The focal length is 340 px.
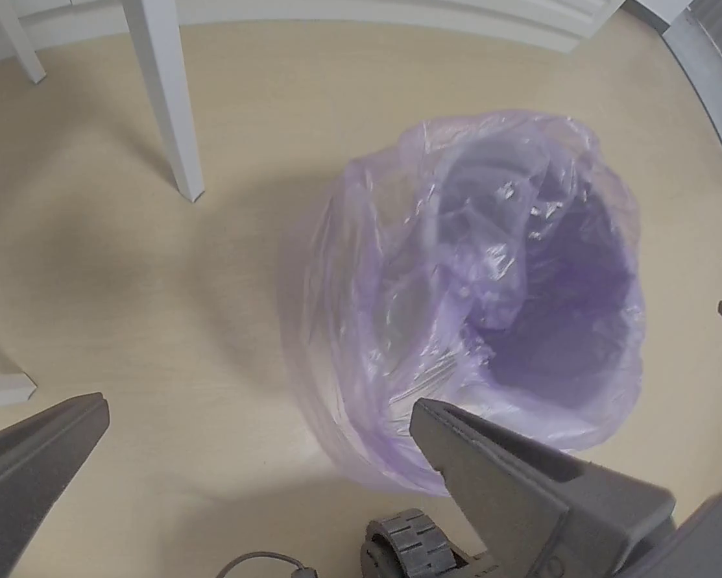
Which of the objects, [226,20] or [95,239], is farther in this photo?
[226,20]

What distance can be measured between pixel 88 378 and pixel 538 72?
41.87 inches

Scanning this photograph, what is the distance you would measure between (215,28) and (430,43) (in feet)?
1.415

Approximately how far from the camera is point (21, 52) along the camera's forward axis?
0.243m

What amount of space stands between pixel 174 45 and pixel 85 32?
17.78 inches

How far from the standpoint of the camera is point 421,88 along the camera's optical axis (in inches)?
21.84

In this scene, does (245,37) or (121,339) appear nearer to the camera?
(121,339)

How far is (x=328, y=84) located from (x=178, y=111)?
1.122 feet

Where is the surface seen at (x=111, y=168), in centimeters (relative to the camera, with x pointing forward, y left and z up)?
(34.5, 32.8, 15.8)

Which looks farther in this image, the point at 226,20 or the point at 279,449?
the point at 226,20

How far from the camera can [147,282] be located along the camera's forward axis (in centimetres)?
34.6

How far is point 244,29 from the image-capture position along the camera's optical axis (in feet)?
1.499

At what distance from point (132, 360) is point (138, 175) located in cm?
24.4

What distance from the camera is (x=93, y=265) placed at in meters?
0.322

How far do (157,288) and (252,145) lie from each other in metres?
0.237

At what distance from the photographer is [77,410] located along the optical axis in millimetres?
66

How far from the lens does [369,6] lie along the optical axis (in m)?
0.511

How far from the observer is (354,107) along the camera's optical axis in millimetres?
496

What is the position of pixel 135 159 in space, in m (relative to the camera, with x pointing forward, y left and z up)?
(0.359, 0.298, 0.173)

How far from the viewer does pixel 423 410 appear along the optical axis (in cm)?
10.0

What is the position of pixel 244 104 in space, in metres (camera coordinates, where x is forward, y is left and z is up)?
(0.431, 0.162, 0.274)
